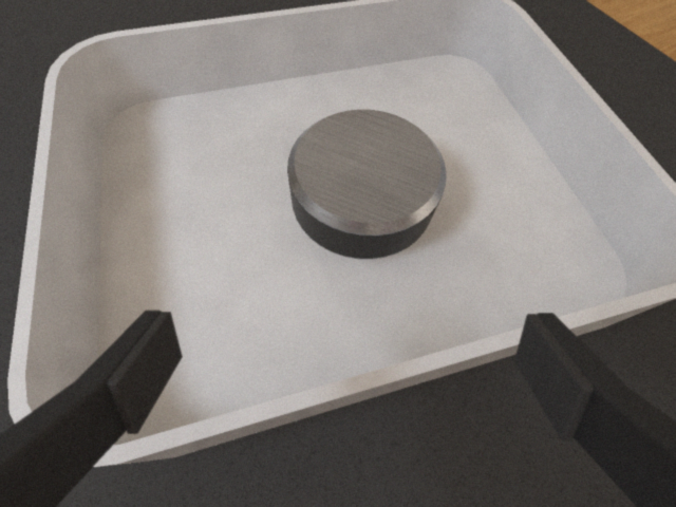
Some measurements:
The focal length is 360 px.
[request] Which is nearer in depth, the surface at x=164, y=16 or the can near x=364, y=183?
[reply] The can near x=364, y=183
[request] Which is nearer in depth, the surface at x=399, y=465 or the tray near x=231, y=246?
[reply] The surface at x=399, y=465
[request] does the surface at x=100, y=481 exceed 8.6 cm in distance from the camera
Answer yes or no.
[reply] Yes
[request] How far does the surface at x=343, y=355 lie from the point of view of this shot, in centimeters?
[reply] 17.8 cm
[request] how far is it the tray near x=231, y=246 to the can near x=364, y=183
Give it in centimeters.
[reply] 8.3 cm
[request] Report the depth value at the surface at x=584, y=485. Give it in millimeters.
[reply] 158 mm
